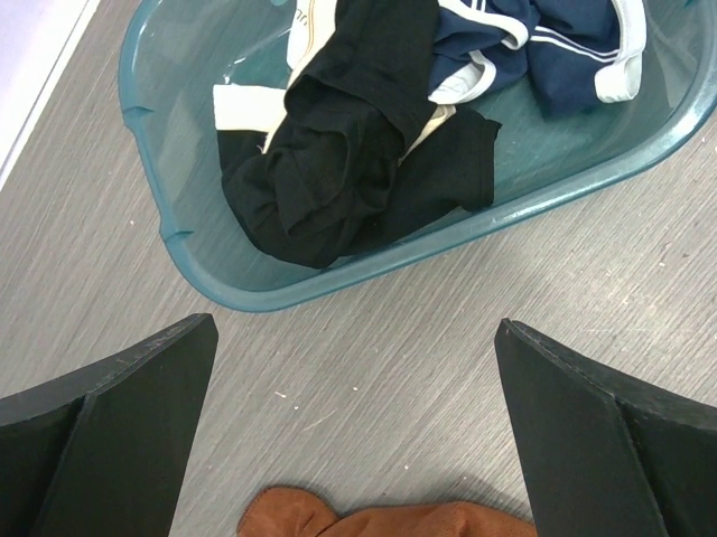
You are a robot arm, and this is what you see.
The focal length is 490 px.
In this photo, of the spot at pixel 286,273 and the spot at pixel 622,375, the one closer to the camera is the spot at pixel 622,375.
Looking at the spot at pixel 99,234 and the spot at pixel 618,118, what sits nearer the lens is the spot at pixel 618,118.
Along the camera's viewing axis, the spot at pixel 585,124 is 33.6 cm out.
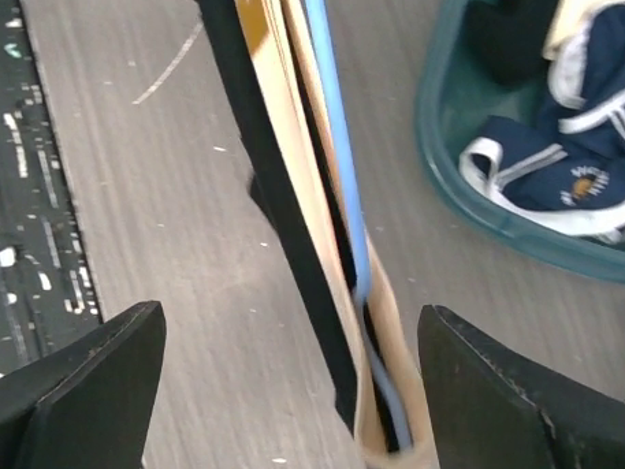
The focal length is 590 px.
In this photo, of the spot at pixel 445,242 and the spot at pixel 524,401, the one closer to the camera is the spot at pixel 524,401.
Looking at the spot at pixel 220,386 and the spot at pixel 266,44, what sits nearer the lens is the spot at pixel 266,44.
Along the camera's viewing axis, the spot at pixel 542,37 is 39.4 cm out.
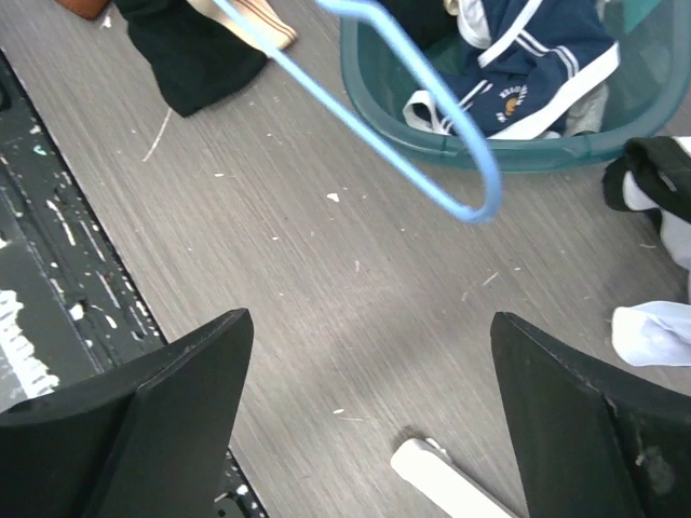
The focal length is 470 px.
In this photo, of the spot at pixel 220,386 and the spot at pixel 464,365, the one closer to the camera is the spot at pixel 220,386.
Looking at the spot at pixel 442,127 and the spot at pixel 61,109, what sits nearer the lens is the spot at pixel 442,127.
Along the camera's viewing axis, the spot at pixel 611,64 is 35.2 cm out.
